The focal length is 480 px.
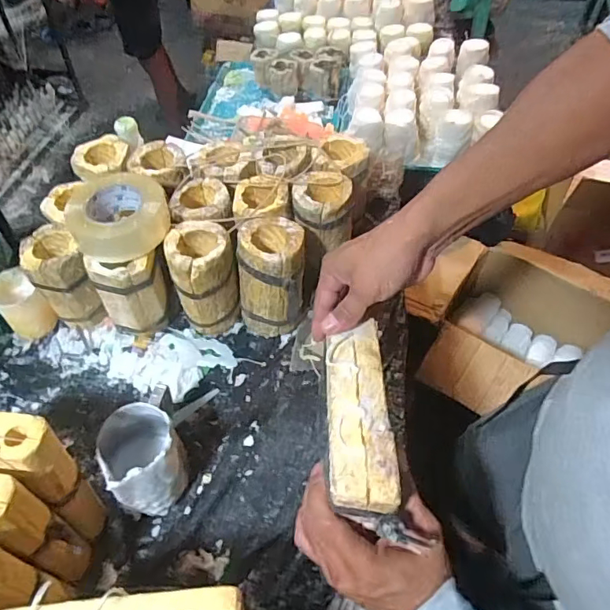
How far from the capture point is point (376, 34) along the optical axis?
1244 millimetres

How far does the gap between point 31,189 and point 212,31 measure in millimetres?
1012

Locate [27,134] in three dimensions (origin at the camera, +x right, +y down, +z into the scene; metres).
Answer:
(-1.259, -0.773, 2.031)

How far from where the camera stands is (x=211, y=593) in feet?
1.185

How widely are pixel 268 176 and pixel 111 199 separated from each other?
0.747 feet

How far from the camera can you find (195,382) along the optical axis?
2.190 ft

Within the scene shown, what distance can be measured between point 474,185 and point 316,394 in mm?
361

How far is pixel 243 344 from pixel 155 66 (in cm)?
152.7

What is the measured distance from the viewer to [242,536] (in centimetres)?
56.4

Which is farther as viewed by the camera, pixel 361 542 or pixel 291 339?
pixel 291 339

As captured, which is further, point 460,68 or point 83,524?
point 460,68

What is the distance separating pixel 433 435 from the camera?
0.819 m

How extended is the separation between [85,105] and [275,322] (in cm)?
214.2

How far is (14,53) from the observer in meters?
1.950

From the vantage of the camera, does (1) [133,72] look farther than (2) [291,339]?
Yes

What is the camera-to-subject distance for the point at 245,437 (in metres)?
0.628

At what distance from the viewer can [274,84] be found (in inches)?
44.93

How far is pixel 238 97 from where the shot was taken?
1.154 meters

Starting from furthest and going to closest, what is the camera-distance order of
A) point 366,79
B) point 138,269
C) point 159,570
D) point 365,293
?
point 366,79 → point 138,269 → point 159,570 → point 365,293

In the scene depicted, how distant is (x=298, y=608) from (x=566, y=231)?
1.233 m

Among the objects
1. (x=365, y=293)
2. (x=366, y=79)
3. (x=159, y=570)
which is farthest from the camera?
(x=366, y=79)

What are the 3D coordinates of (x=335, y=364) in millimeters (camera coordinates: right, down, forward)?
(26, 51, 427)

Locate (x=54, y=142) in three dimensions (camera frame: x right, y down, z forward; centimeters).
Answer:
(-115.8, -74.9, 208.5)
